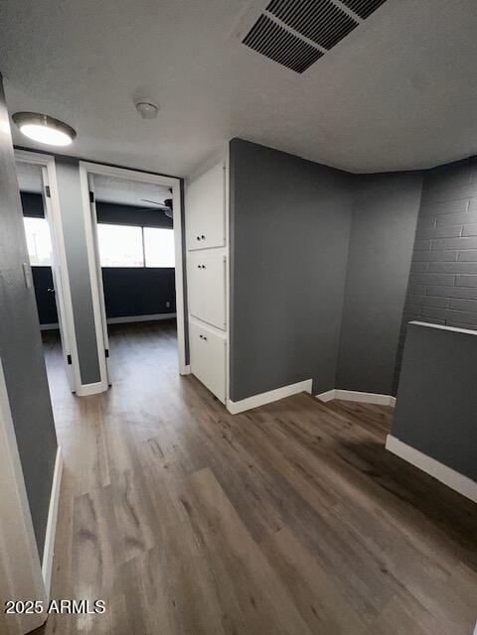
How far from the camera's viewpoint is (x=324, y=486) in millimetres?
1515

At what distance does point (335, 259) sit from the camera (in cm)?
267

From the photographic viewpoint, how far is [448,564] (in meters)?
1.11

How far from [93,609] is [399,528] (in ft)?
4.78

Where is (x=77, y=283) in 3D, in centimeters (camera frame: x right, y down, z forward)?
(-160, -34, 239)

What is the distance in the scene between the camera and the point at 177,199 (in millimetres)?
2721

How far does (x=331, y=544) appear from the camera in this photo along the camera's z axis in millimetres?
1188

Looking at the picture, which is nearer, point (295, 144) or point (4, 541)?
point (4, 541)

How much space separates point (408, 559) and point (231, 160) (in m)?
2.65

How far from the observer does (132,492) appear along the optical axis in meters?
1.46

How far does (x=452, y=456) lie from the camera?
1.50m

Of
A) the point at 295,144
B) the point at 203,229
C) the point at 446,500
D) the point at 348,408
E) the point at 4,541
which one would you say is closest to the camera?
the point at 4,541

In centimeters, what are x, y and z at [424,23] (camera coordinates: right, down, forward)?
(75, -118, 96)

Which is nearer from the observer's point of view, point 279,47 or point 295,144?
point 279,47

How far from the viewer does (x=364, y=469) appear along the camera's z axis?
1.65 metres

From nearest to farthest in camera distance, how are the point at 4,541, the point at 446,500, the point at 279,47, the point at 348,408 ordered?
the point at 4,541
the point at 279,47
the point at 446,500
the point at 348,408

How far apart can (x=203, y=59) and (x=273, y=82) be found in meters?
0.38

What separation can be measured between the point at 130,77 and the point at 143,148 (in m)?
0.83

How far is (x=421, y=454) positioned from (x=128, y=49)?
2.83m

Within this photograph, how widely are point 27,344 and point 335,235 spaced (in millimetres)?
2736

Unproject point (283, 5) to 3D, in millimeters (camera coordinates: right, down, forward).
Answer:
(168, -1159, 894)

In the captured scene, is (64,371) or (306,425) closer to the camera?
(306,425)

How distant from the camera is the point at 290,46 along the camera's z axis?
1063 millimetres
